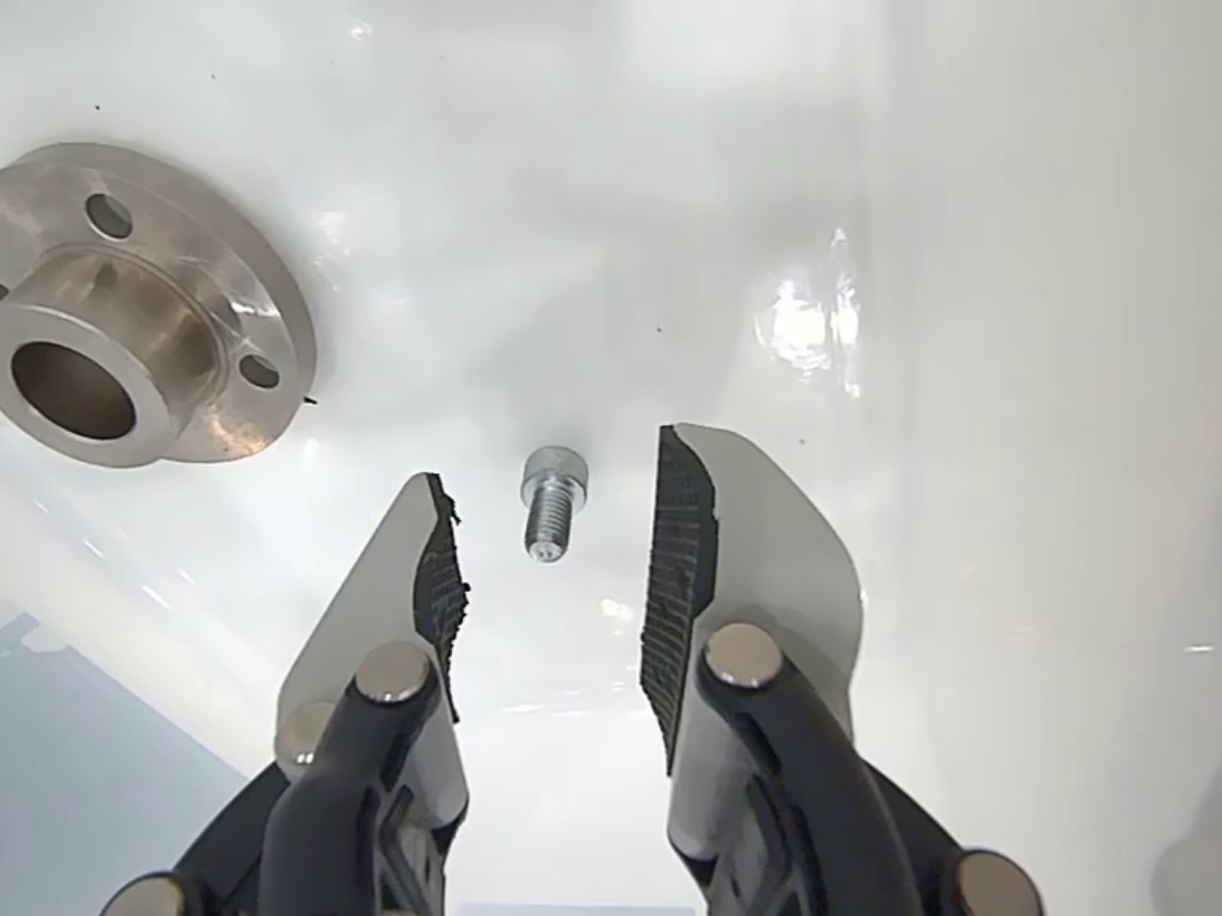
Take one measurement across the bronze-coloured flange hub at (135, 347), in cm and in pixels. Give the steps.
Real size: about 4.7 cm
Opposite edges: (127, 150), (141, 466)
Apparent size = sqrt((141 - 127)^2 + (466 - 150)^2) = 316 px
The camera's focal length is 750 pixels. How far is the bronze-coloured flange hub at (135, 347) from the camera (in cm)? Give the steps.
Depth = focal length * real size / apparent size = 750 * 4.7 / 316 = 11.2 cm
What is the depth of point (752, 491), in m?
0.104
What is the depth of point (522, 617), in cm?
18.0
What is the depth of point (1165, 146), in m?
0.092
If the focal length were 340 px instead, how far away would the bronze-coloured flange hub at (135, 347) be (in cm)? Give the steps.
Depth = focal length * real size / apparent size = 340 * 4.7 / 316 = 5.1 cm
